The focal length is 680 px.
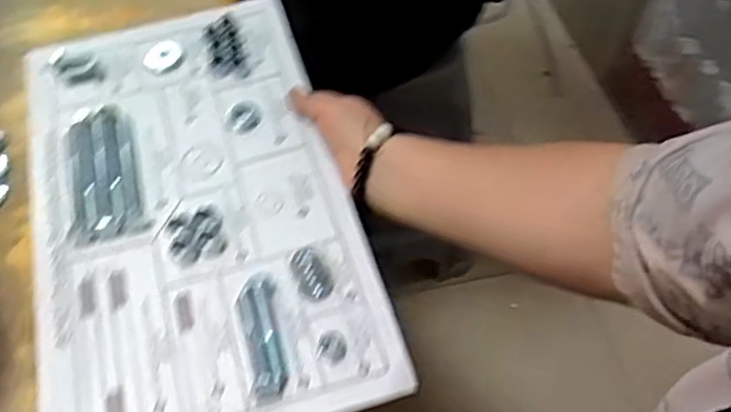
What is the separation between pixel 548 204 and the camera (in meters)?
0.430

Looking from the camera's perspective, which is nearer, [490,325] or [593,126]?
[490,325]

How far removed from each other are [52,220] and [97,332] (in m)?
0.098

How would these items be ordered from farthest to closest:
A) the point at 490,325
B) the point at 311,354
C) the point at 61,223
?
1. the point at 490,325
2. the point at 61,223
3. the point at 311,354

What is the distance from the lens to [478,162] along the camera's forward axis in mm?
454

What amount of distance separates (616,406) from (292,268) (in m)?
0.925

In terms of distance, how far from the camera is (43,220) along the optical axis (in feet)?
1.573

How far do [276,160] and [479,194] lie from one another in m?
0.161

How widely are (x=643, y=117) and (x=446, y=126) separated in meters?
0.768

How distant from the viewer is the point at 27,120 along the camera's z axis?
1.778 ft

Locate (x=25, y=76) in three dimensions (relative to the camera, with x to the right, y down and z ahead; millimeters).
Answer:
(-292, -111, 568)

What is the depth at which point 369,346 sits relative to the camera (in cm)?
43.0

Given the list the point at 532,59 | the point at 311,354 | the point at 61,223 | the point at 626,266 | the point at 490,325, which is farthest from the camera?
the point at 532,59

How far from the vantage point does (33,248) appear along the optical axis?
46.8 centimetres

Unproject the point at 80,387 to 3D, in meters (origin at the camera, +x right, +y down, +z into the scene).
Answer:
(-0.178, 0.114, 0.415)

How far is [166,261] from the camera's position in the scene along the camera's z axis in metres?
0.463

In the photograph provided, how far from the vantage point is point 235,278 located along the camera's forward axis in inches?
18.05

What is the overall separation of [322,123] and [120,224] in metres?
0.167

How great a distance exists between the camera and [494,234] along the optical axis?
1.462 feet

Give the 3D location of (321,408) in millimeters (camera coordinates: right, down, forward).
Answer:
(-26, 121, 404)

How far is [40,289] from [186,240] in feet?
0.342

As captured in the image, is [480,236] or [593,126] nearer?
[480,236]

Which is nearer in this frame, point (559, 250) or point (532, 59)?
point (559, 250)
